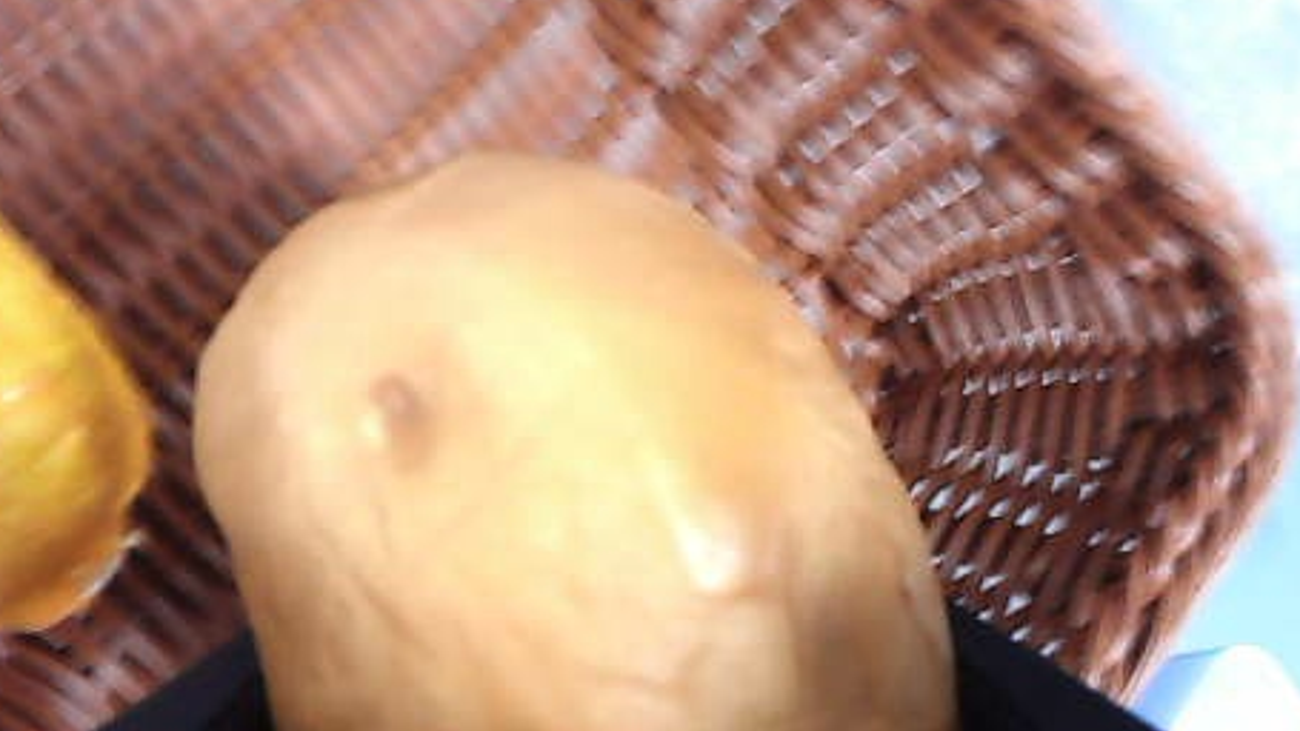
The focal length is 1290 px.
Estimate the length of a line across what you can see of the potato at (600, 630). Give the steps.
True span ≈ 6.2 cm
Edges: (279, 727), (922, 535)
Span in pixels = √((922 - 279)² + (727 - 535)²) = 671 px
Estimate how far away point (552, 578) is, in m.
0.10
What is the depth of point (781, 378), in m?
0.11
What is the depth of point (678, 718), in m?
0.10
